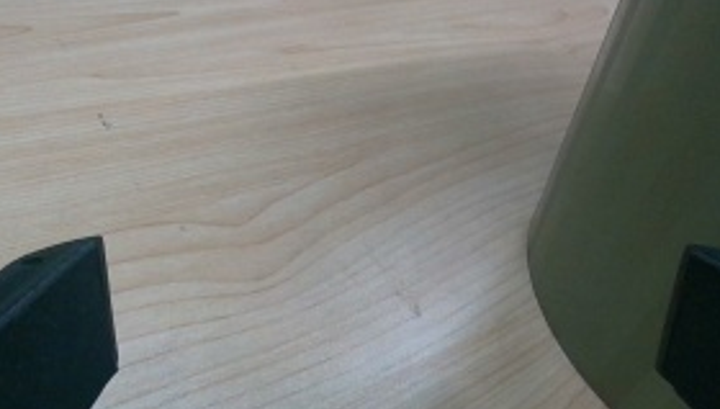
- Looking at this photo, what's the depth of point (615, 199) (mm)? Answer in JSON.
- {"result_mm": 152}
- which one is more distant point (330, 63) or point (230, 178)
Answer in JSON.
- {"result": "point (330, 63)"}
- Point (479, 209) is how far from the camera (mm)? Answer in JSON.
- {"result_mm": 221}
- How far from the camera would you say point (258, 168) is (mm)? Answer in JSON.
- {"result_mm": 217}
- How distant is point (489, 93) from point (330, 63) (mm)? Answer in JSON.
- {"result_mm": 83}
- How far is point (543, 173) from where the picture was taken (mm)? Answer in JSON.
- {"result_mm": 247}
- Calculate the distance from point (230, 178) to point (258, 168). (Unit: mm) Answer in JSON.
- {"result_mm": 13}
